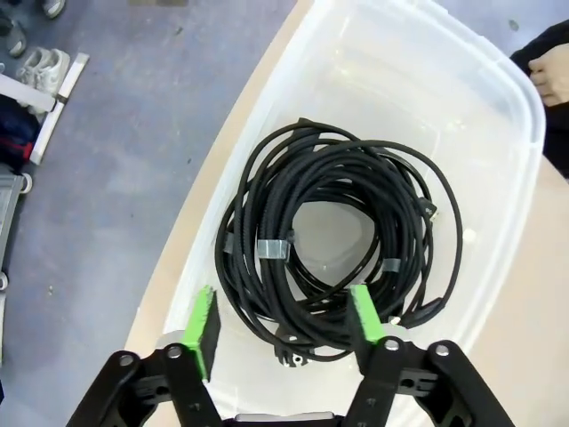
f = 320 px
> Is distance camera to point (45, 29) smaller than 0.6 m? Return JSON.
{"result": false}
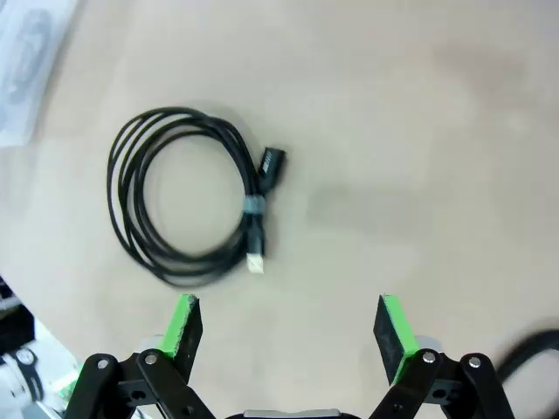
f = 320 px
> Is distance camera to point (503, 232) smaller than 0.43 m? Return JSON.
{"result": true}
